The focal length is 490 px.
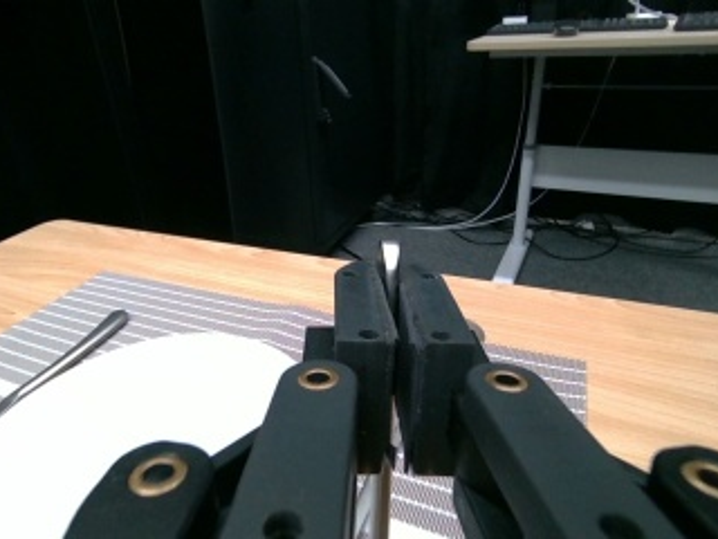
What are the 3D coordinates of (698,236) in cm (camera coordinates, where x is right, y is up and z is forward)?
(122.6, 11.8, 179.0)

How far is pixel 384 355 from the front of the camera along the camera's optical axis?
77mm

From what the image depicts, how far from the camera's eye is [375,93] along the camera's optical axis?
6.270ft

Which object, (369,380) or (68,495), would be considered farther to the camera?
(68,495)

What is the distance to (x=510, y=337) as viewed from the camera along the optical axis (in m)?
0.36

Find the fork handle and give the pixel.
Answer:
[387,259]

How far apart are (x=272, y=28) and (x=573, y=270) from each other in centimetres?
121.7

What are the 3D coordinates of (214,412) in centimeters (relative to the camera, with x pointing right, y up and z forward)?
(-9.0, -8.9, 30.1)

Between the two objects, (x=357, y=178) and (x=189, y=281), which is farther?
(x=357, y=178)

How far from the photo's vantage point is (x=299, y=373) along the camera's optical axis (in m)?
0.07

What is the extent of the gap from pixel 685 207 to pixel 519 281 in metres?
0.73

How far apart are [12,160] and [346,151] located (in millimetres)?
1013

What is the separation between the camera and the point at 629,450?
26.7 cm

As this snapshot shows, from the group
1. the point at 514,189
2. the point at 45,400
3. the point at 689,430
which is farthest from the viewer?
the point at 514,189

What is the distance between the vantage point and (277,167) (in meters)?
1.55

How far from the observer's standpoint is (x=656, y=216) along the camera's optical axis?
1845 millimetres

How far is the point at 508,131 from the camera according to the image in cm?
184.9

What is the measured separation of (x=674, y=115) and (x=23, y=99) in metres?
1.92
